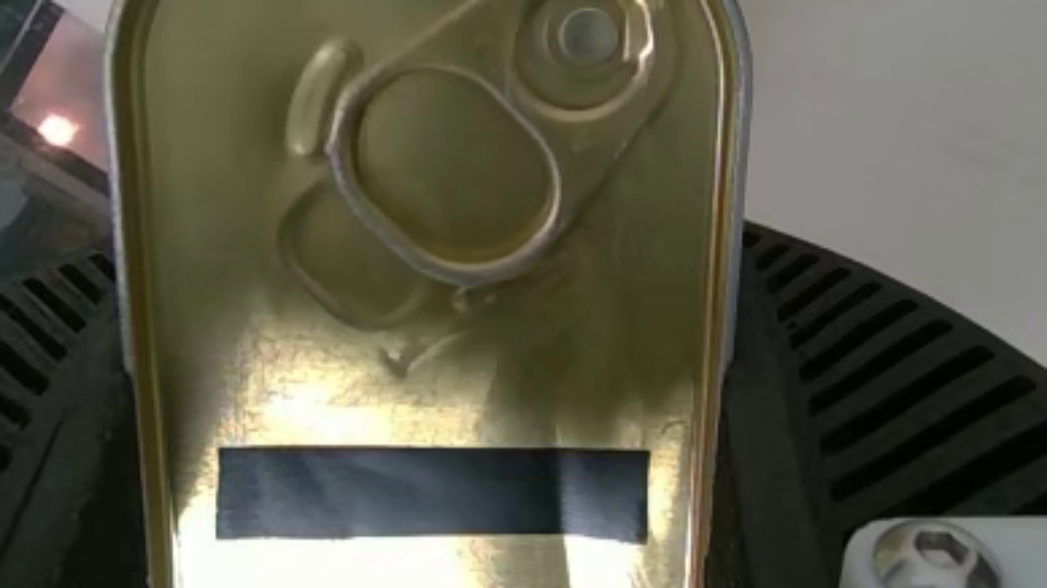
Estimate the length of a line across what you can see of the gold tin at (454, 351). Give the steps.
Real size ≈ 5.1 cm
Endpoints: (128, 351), (729, 351)
Size in the image = 729 − 128 = 601 px
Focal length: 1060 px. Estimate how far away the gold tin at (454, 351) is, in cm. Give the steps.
Depth = focal length × real size ÷ size in the image = 1060 × 5.1 ÷ 601 = 9.0 cm
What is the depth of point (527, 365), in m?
0.090
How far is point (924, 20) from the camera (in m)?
0.188
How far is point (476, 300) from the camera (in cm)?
8.9
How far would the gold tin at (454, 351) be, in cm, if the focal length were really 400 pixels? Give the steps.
Depth = focal length × real size ÷ size in the image = 400 × 5.1 ÷ 601 = 3.4 cm
